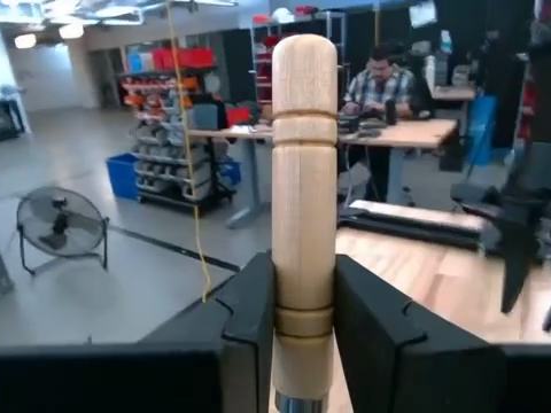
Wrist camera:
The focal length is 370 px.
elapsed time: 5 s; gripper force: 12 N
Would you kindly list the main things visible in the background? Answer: Person, desks, shelves, bins, floor fan, yellow cord
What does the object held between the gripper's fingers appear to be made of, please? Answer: Light-coloured wood, with metal at the bottom
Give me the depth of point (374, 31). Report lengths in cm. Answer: 489.7 centimetres.
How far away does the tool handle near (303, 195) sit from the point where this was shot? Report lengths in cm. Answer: 9.5 centimetres.
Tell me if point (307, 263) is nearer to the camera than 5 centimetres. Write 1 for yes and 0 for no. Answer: 0
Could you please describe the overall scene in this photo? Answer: A dark gripper holds a pale, rounded cylindrical object upright in the foreground. Behind it is a workshop-like room with a person in a checked shirt at a desk. There are also loaded shelves, a fan on the floor and a yellow cord hanging down.
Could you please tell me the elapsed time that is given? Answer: 5 s
